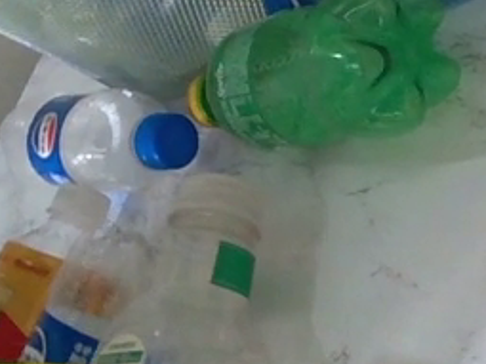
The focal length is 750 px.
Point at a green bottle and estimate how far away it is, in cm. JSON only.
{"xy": [338, 69], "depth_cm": 28.1}
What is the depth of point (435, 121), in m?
0.31
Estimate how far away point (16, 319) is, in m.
0.36
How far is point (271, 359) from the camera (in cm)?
30.8
